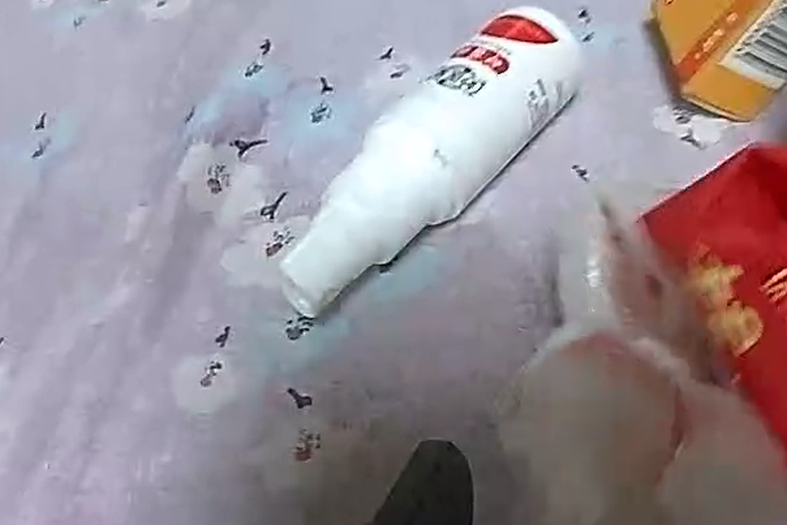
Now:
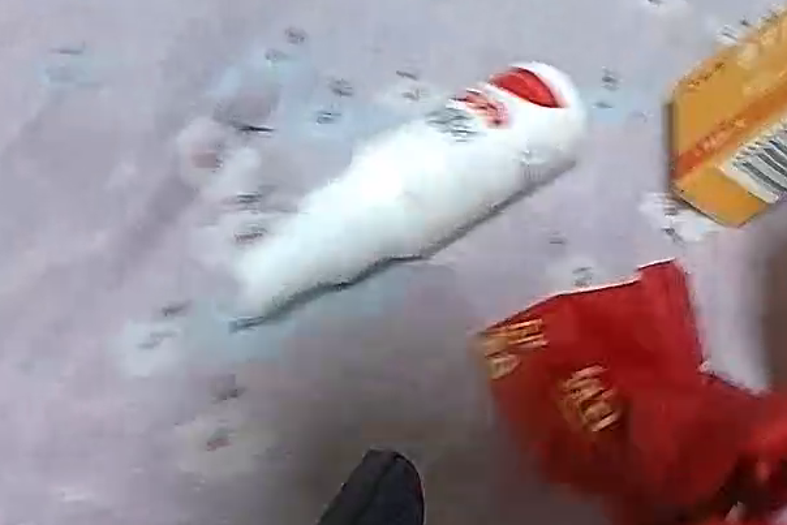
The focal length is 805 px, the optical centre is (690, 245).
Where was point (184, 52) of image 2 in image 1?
[155, 94]
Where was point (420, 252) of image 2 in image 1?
[454, 213]
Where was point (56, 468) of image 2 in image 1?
out of view
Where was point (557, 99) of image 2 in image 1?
[550, 34]
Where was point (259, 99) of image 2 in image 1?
[248, 115]
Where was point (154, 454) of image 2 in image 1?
[243, 484]
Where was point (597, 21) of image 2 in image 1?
out of view
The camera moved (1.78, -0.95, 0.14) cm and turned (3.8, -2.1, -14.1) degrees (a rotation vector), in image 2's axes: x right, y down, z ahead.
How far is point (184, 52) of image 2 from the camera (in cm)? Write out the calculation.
Match in image 1: (155, 94)
Lens distortion: too large to triangulate
Depth by eye ≈ 21.5 cm
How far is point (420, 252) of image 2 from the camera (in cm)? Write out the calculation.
Match in image 1: (454, 213)
Lens distortion: too large to triangulate
Depth by eye ≈ 18.7 cm
